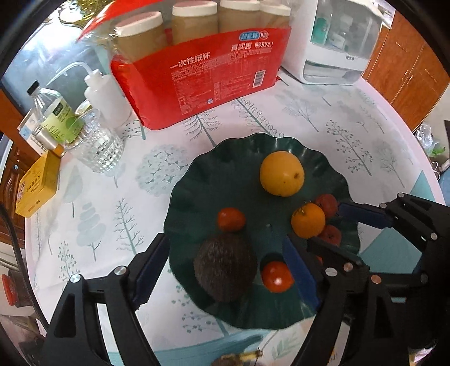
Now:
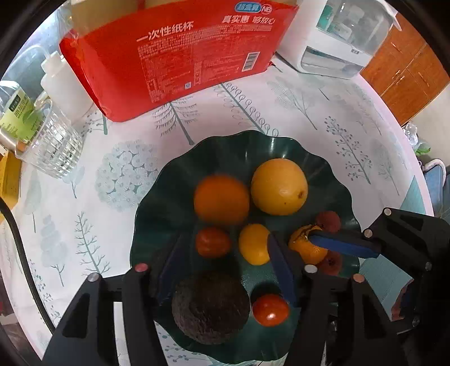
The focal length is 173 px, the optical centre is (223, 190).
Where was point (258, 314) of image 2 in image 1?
[266, 279]
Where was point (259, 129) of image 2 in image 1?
[267, 132]
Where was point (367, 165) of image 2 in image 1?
[367, 160]
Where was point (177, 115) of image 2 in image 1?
[202, 124]
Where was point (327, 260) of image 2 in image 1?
[326, 234]
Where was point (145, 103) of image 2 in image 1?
[177, 115]
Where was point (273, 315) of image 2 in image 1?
[279, 281]
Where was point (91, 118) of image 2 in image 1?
[129, 126]
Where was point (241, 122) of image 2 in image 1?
[254, 128]
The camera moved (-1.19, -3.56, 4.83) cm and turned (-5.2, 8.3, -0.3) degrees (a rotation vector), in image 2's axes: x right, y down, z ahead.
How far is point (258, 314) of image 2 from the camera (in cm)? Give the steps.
Same point in image 1: (266, 279)
Lens distortion: too large to triangulate
Depth by eye ≈ 12.3 cm
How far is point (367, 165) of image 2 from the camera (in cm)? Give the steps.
Same point in image 1: (367, 160)
Lens distortion: too large to triangulate
Depth by eye ≈ 21.8 cm
